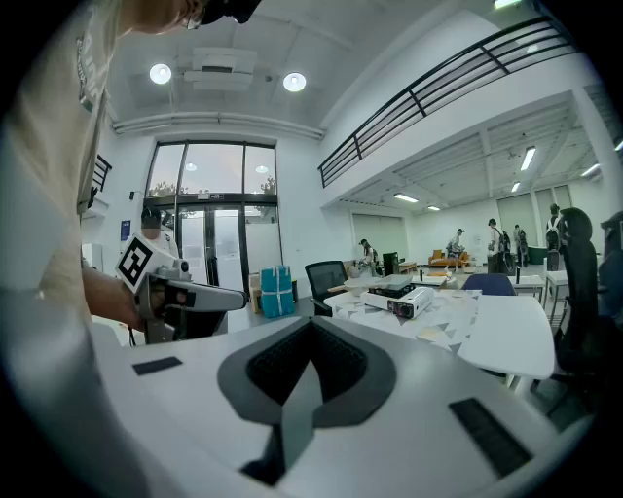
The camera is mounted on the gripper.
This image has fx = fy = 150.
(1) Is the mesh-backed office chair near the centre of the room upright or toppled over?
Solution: Upright
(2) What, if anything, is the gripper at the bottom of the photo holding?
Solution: The gripper does not appear to be holding anything.
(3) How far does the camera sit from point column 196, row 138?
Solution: roughly 2.87 m
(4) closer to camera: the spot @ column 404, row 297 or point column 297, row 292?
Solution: the spot @ column 404, row 297
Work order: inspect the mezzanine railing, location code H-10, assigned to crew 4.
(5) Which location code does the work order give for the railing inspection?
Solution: H-10
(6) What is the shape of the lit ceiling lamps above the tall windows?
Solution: The lamps are round.
